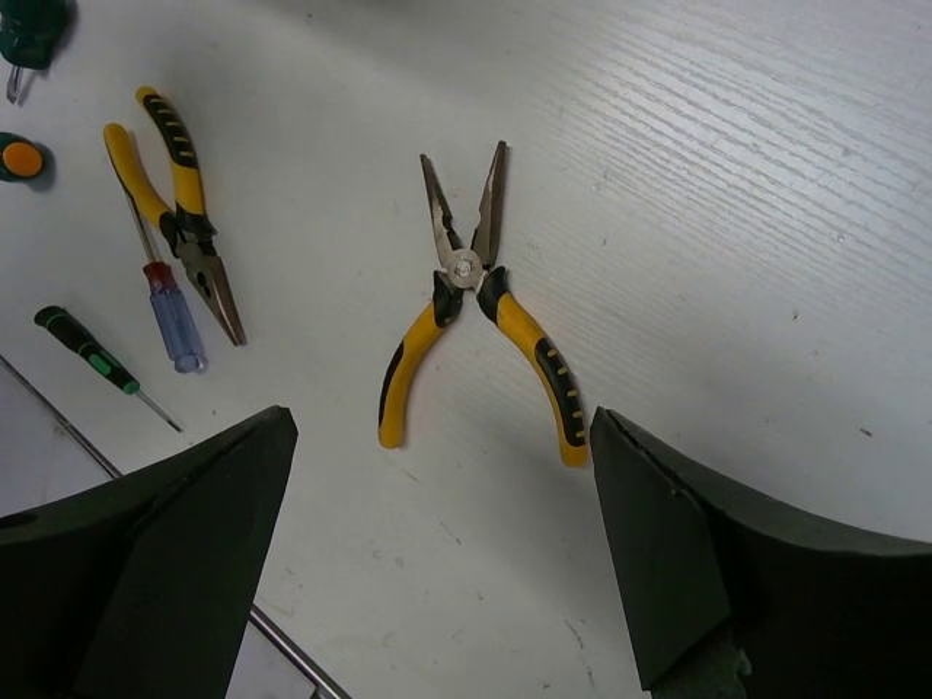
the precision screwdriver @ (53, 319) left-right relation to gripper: left
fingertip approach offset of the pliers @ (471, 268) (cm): 12
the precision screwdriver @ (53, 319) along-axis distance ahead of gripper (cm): 20
